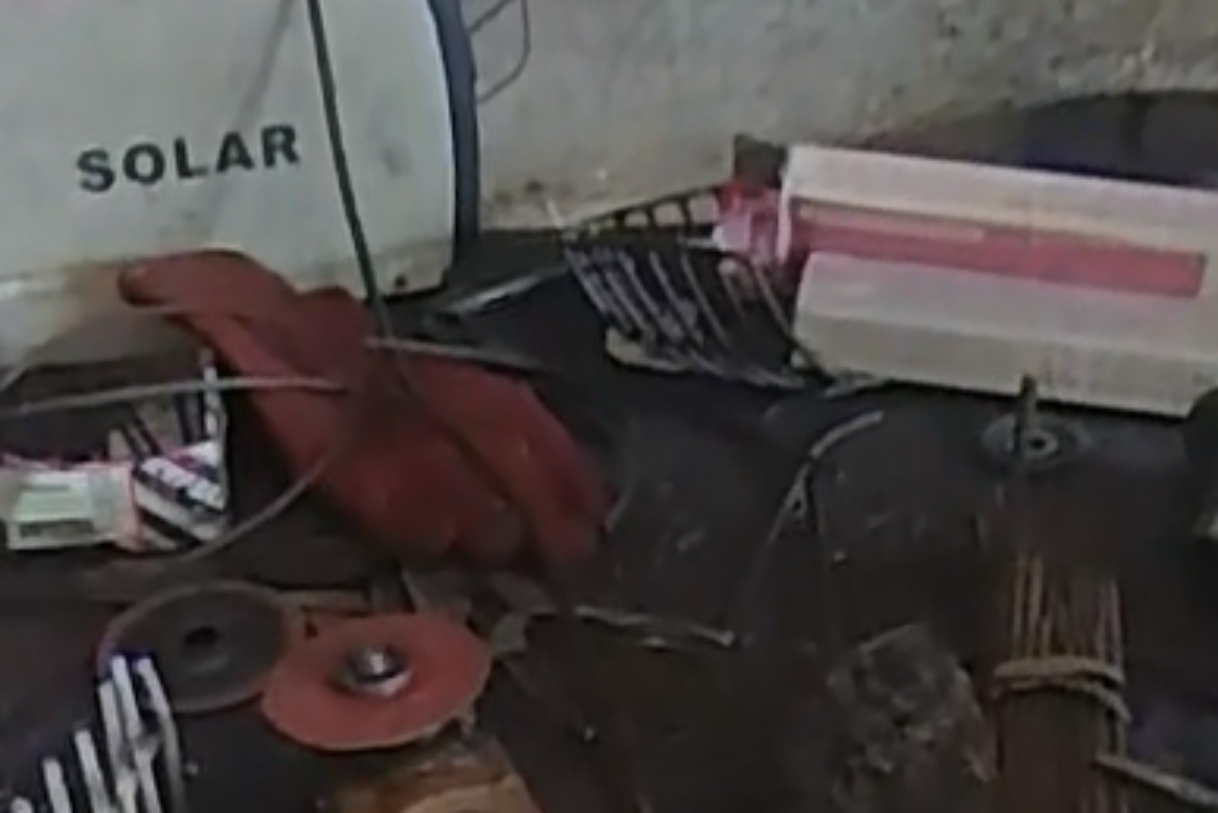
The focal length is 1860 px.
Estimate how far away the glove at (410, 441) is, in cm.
98.6
